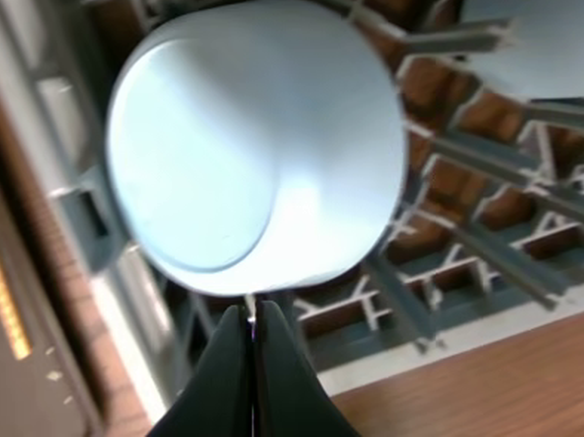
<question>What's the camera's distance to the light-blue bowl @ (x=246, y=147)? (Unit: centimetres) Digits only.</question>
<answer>14.9</answer>
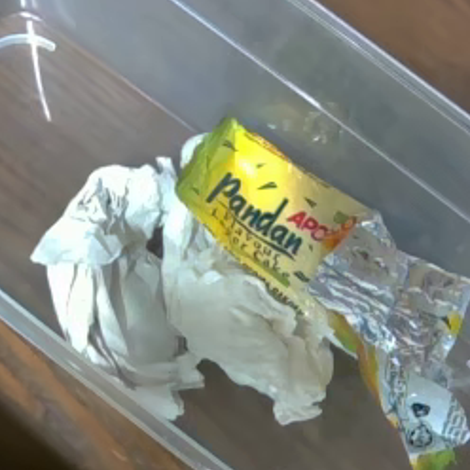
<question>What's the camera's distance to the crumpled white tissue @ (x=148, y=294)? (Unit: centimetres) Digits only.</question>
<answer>23.9</answer>
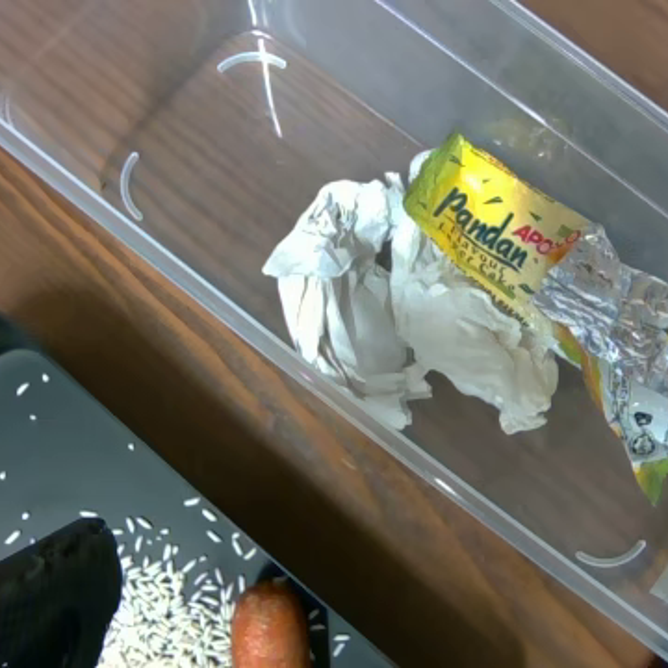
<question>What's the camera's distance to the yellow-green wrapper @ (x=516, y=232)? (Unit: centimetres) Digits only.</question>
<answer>24.1</answer>
